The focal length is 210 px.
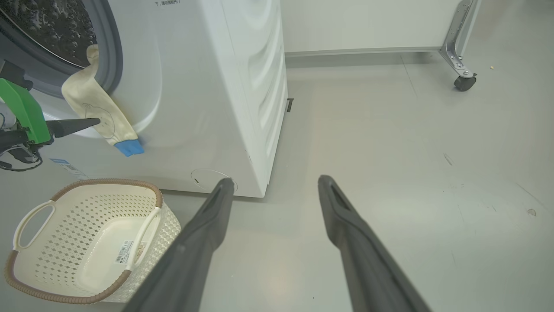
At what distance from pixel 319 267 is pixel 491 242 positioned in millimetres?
352

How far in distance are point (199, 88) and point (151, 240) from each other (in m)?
0.27

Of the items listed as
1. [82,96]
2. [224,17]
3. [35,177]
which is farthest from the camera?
[35,177]

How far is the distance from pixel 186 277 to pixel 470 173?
2.236 ft

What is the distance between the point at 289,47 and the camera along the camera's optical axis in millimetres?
846

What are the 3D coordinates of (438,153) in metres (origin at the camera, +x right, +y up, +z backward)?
(0.436, 0.003, -0.570)

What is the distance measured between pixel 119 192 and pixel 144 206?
2.50 inches

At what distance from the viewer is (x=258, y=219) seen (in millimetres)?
507

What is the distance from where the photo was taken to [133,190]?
1.520 ft

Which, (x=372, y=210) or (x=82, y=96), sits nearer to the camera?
(x=82, y=96)

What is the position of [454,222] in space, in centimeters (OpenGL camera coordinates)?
(38.2, -14.7, -44.9)

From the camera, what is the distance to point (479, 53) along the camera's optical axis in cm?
86.5

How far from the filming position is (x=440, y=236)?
435 millimetres

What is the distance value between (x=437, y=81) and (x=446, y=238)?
609mm

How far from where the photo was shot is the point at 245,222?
0.51 m

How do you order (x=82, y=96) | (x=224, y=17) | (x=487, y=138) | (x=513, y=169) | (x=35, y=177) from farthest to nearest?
(x=35, y=177), (x=487, y=138), (x=513, y=169), (x=82, y=96), (x=224, y=17)

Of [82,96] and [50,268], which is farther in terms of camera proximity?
[50,268]

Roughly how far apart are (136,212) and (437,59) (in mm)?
1198

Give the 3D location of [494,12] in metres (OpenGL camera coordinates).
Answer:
(1.209, 0.784, -1.109)

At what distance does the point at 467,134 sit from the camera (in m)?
0.60

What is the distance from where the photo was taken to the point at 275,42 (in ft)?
1.71

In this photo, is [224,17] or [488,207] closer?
[224,17]

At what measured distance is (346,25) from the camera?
0.77 meters
